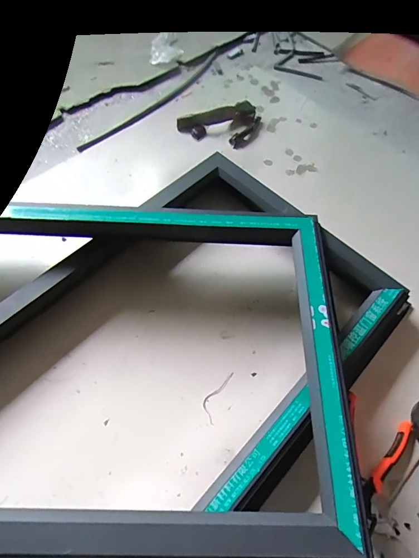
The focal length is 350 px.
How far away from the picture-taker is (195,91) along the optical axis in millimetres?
890

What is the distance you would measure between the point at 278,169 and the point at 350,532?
0.650 metres

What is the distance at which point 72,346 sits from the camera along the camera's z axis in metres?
0.553

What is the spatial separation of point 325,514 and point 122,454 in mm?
274

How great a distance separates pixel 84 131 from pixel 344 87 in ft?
2.067

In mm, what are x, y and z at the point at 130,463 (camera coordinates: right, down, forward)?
(-110, 257, 483)

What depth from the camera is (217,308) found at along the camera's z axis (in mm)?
606

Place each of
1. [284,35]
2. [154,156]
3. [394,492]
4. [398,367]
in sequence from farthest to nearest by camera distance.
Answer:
[284,35], [154,156], [398,367], [394,492]

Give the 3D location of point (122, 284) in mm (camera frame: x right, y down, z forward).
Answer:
(-146, 9, 585)

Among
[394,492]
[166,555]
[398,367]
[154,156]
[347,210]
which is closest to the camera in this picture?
[166,555]

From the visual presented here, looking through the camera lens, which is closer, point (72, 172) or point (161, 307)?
point (161, 307)

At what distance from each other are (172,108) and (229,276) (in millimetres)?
453

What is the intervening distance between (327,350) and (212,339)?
0.202 m

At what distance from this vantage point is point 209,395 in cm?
53.5

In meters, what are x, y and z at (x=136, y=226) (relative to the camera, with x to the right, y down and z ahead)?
(-0.110, -0.079, 0.522)

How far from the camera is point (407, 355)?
61.2cm

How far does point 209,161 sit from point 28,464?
579 mm

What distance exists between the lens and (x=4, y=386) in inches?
20.27

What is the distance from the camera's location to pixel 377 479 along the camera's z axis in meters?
0.469

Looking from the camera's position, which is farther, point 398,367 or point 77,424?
point 398,367

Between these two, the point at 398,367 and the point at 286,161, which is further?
the point at 286,161

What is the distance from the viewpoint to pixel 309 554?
33.5 cm

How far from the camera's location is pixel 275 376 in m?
0.545
